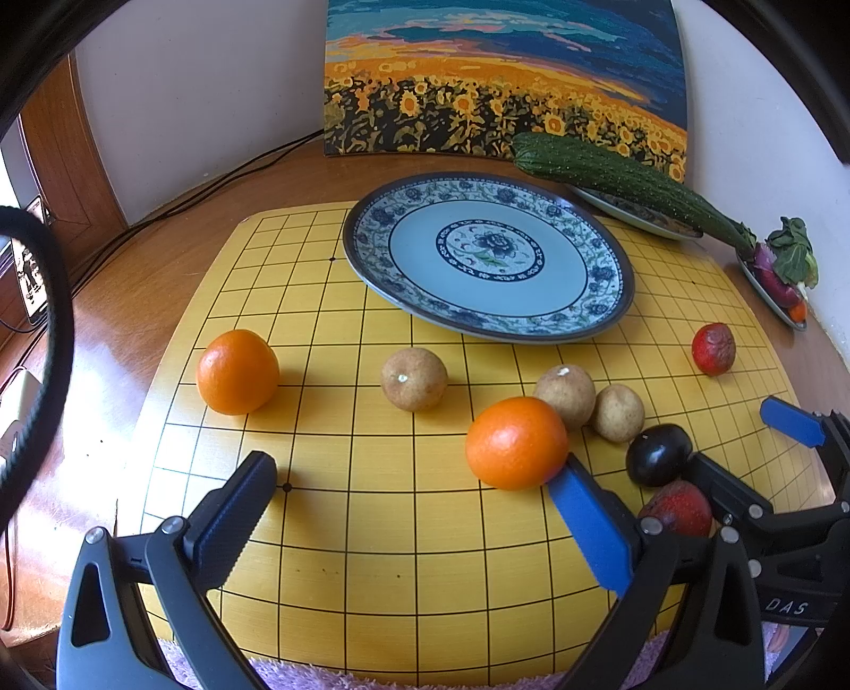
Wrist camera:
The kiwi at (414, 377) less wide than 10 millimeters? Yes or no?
No.
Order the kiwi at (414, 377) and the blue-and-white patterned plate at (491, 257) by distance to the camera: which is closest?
The kiwi.
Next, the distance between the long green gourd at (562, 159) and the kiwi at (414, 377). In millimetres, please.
Approximately 226 millimeters.
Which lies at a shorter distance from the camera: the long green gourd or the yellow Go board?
The yellow Go board.
